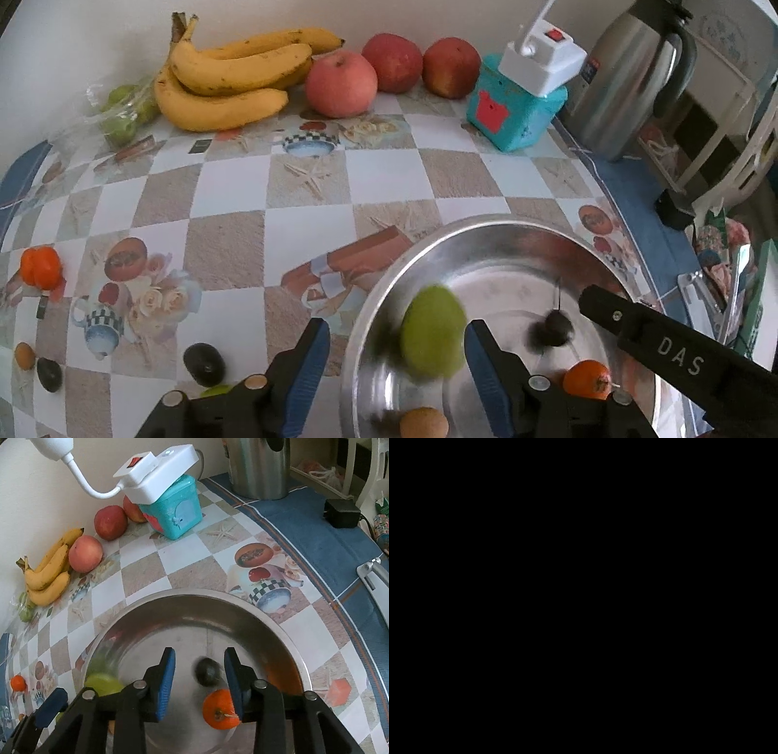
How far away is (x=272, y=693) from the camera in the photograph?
0.065 metres

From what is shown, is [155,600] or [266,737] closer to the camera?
[266,737]

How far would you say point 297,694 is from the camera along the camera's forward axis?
4.04 inches

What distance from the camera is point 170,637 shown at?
0.181 metres

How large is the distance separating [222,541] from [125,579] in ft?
0.497

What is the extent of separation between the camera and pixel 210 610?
167mm

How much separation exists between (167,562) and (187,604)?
92 millimetres

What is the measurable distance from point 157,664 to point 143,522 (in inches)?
10.62

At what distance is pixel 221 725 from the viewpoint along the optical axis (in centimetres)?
10.5

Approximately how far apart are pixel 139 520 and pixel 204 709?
1.073ft

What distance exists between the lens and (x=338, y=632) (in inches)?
5.22

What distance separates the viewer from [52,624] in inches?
9.97

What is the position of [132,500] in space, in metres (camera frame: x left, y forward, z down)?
(0.081, 0.190, -0.127)

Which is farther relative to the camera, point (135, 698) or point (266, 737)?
point (135, 698)

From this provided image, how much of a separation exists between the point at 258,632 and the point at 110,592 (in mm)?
213

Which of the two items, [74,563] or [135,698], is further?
[74,563]

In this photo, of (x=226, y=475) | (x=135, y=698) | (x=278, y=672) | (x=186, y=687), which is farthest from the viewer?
(x=226, y=475)

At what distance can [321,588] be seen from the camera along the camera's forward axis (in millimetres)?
162

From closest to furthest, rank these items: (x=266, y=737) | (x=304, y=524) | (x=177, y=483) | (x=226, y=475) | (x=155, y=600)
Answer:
1. (x=266, y=737)
2. (x=155, y=600)
3. (x=177, y=483)
4. (x=304, y=524)
5. (x=226, y=475)

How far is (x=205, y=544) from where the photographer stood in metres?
0.238

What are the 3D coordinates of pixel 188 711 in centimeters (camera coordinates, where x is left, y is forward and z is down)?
(0.6, 14.1, 11.2)

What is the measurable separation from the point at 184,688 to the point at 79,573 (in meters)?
0.319

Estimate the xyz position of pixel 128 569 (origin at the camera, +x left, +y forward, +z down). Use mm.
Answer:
(105, 255, -44)
